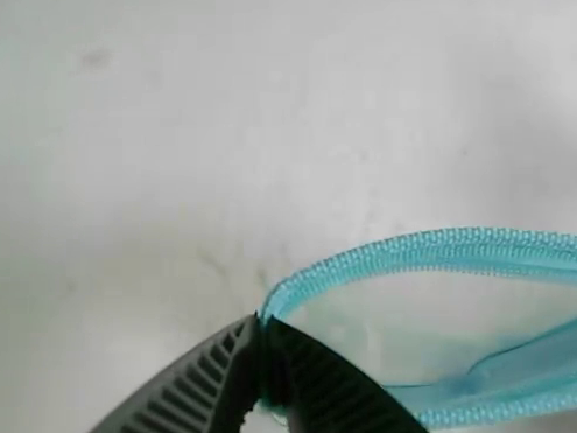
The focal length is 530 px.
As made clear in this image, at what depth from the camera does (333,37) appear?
32.2cm

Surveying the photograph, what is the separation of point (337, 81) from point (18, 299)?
0.726 feet

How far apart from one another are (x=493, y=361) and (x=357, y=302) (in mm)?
78

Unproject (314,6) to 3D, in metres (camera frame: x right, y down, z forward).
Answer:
(0.016, -0.128, 0.325)

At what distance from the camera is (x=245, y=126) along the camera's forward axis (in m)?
0.312

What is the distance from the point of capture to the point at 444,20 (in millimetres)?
326

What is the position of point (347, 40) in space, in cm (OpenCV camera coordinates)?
(3.6, -10.7, 32.2)

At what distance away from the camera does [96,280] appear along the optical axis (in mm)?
295

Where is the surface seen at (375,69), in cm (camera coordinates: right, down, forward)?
(5.2, -8.8, 32.0)

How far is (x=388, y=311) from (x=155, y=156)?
0.159 metres

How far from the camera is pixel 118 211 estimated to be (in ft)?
0.990

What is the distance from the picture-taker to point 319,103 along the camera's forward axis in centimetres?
31.5

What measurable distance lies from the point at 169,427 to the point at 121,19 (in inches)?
11.41

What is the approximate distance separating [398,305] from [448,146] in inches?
3.84

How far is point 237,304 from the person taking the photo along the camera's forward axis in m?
0.295

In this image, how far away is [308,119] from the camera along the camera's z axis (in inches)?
12.35

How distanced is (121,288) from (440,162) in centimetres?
19.6

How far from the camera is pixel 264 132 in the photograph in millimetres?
312
